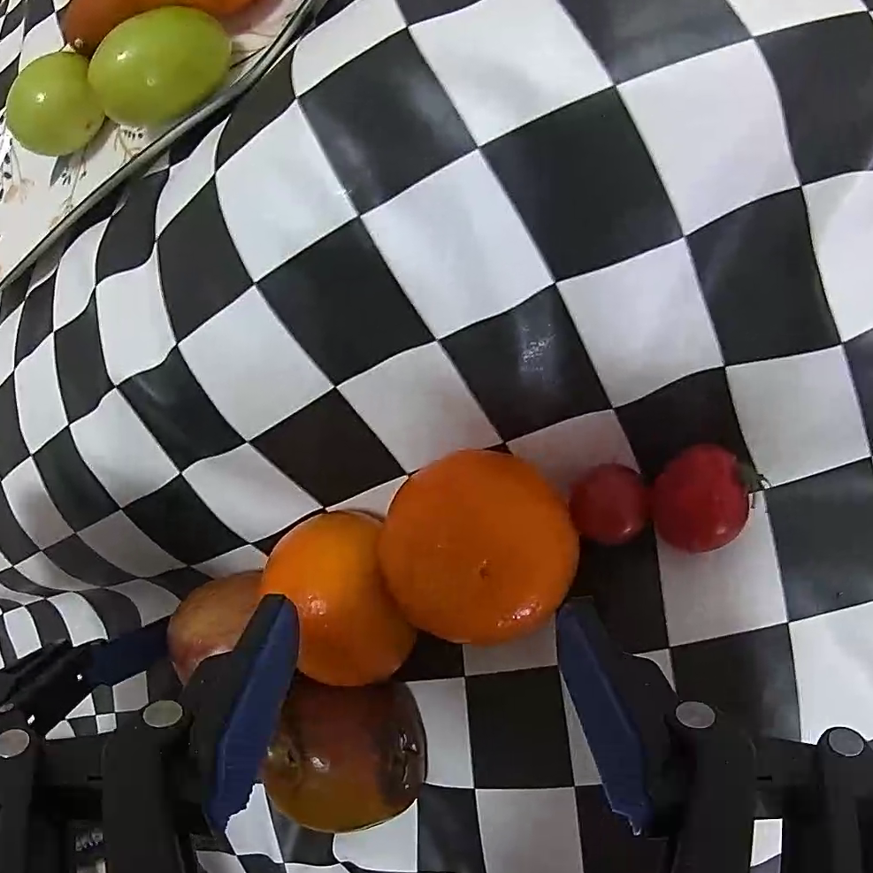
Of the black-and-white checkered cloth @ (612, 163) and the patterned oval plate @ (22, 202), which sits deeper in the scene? The patterned oval plate.
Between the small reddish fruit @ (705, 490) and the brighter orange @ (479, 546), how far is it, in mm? 69mm.
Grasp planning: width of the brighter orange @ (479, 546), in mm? 62mm.
